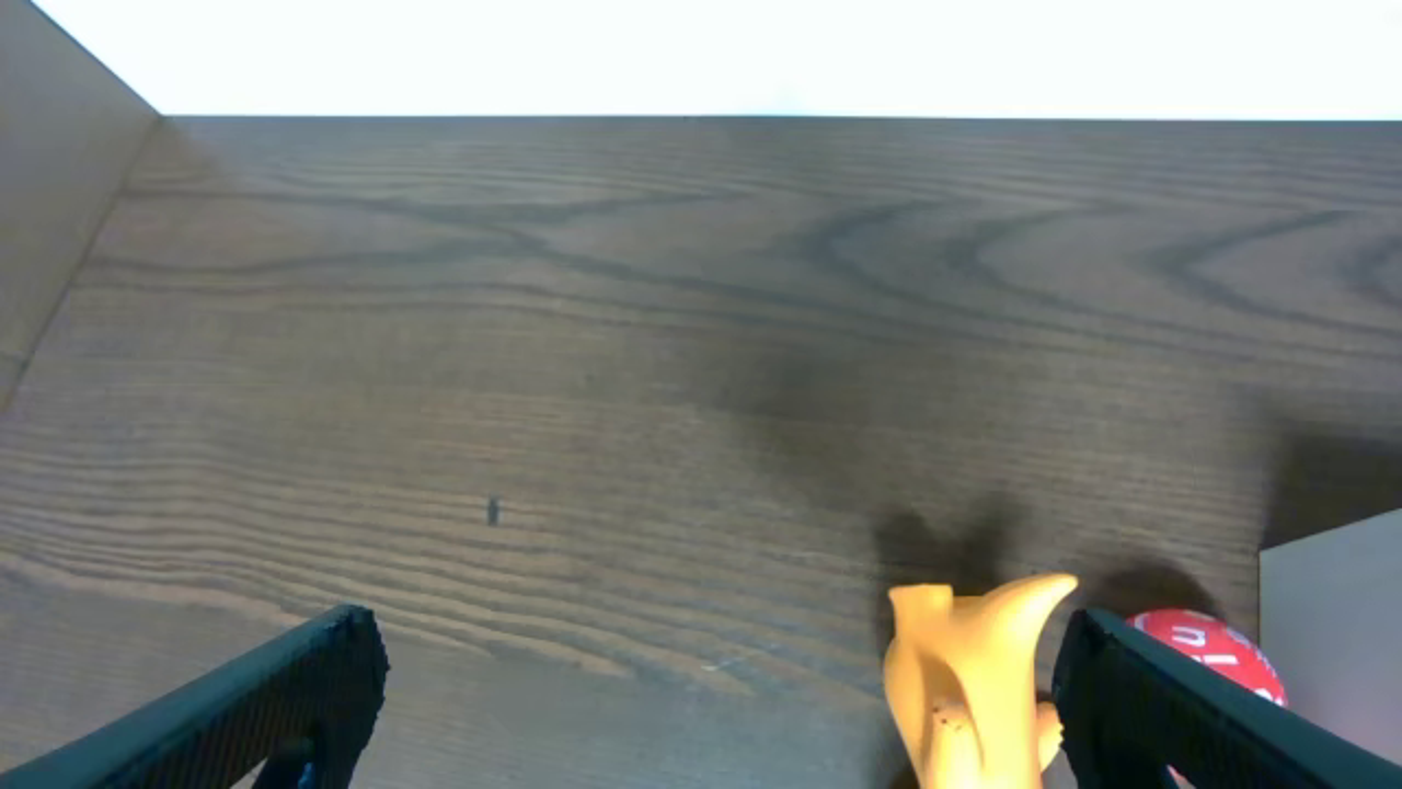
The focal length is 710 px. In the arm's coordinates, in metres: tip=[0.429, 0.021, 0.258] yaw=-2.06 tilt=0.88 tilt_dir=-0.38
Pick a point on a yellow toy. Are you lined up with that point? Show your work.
Yellow toy: at (980, 735)
Going straight down, the gripper lands at: (771, 693)
Error right in the image ≈ 0.077 m
Error up in the image ≈ -0.015 m
Image right, in the arm's axes = (cos(yaw), sin(yaw)) = (cos(-2.06), sin(-2.06)) = (-0.470, -0.883)
Image up, in the arm's axes = (-sin(yaw), cos(yaw)) = (0.883, -0.470)
Move = error right * image right + error up * image up = 0.077 * (-0.470, -0.883) + (-0.015) * (0.883, -0.470) = (-0.049, -0.061) m
New position = tip + move = (0.429, 0.021) + (-0.049, -0.061) = (0.380, -0.040) m
Distance to move = sqrt((-0.049)^2 + (-0.061)^2) = 0.078 m
Lined up (within 0.02 m)? 0.078 >= 0.02, so no
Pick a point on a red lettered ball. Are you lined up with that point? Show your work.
Red lettered ball: at (1190, 632)
Going straight down, the gripper lands at: (771, 693)
Error right in the image ≈ 0.162 m
Error up in the image ≈ 0.021 m
Image right, in the arm's axes = (cos(yaw), sin(yaw)) = (cos(-2.06), sin(-2.06)) = (-0.470, -0.883)
Image up, in the arm's axes = (-sin(yaw), cos(yaw)) = (0.883, -0.470)
Move = error right * image right + error up * image up = 0.162 * (-0.470, -0.883) + 0.021 * (0.883, -0.470) = (-0.058, -0.153) m
New position = tip + move = (0.429, 0.021) + (-0.058, -0.153) = (0.371, -0.132) m
Distance to move = sqrt((-0.058)^2 + (-0.153)^2) = 0.164 m
Lined up (within 0.02 m)? 0.164 >= 0.02, so no
